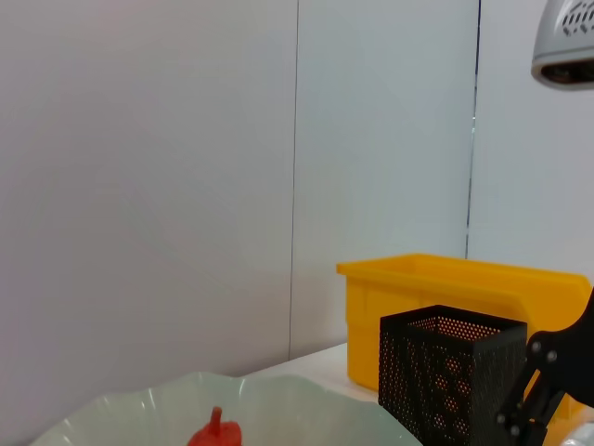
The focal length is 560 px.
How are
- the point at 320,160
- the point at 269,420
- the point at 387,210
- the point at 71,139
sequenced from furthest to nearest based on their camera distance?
the point at 387,210, the point at 320,160, the point at 71,139, the point at 269,420

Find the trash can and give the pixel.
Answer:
[456,288]

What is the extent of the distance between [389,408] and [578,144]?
0.605m

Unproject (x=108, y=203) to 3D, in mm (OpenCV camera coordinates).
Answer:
(-157, -18, 490)

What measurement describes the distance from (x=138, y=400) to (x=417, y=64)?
603mm

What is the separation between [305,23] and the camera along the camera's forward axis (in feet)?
2.088

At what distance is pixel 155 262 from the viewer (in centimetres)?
52.8

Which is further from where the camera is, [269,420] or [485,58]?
[485,58]

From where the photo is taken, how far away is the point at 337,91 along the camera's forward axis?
2.246 ft

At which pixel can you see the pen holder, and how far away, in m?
(450, 371), 0.351 m

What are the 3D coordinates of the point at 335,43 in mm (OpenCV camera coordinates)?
(53, -216, 674)

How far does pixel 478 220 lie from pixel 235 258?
0.496 m

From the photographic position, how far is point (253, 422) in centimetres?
40.8

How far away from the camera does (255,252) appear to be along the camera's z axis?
0.616m

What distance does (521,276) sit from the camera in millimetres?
562

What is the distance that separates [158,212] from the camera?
526mm

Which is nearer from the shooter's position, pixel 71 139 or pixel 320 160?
pixel 71 139

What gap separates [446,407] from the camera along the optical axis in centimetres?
35.5

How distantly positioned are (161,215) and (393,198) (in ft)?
1.223
